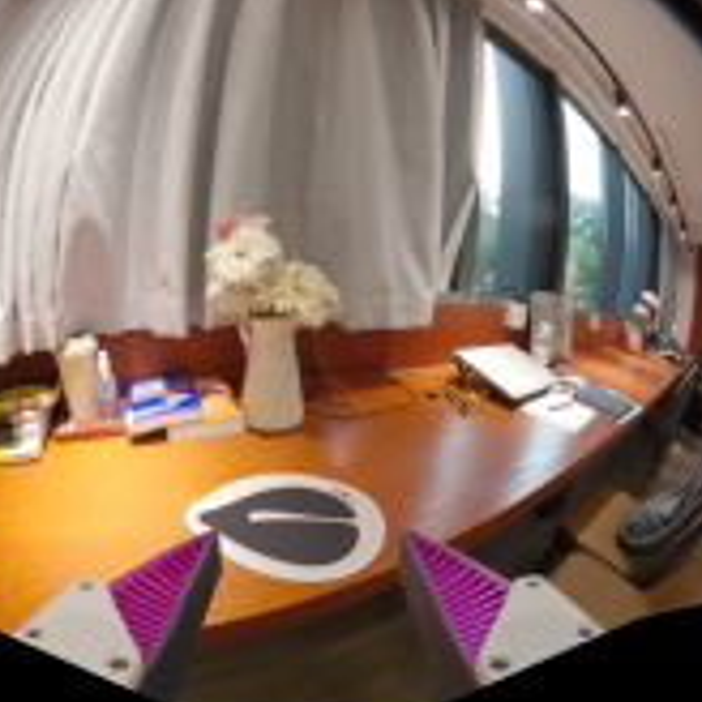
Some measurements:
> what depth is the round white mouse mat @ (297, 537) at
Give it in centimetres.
around 43.0 centimetres
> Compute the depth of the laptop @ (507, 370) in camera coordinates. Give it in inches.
around 40.2 inches
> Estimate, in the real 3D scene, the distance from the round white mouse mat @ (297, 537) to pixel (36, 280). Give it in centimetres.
around 58.1 centimetres
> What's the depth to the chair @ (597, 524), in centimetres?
around 86.1 centimetres
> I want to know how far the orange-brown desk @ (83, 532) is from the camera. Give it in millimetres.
around 352 millimetres
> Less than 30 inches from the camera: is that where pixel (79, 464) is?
yes
